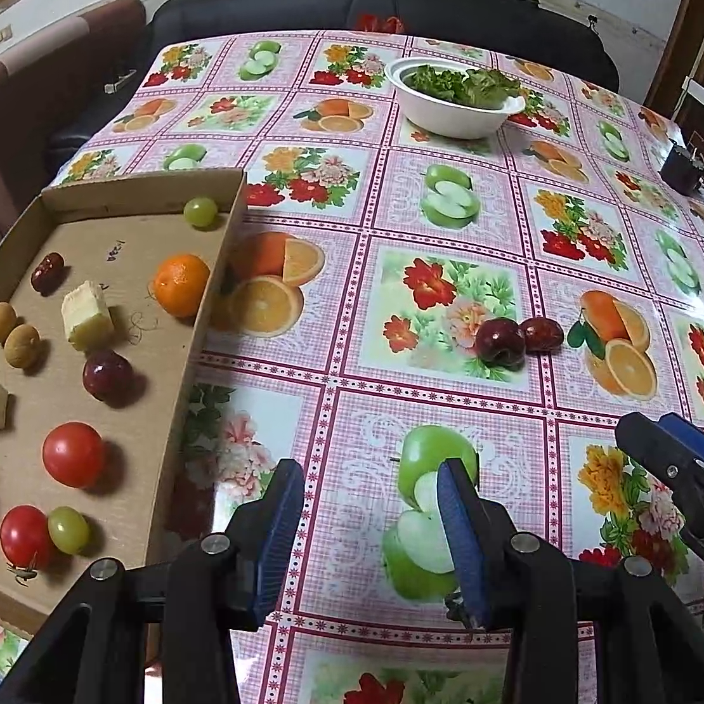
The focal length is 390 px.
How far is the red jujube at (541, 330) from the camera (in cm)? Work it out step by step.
Physical size ≈ 2.3 cm
Opposite edges: (537, 316), (548, 354)
Size in pixels = √((548 - 537)² + (354 - 316)²) = 40 px
Distance = focal length · physical size / size in pixels = 390 · 2.3 / 40 = 22.4 cm
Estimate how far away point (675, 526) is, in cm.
16.8
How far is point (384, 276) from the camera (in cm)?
24.5
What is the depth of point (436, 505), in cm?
17.6
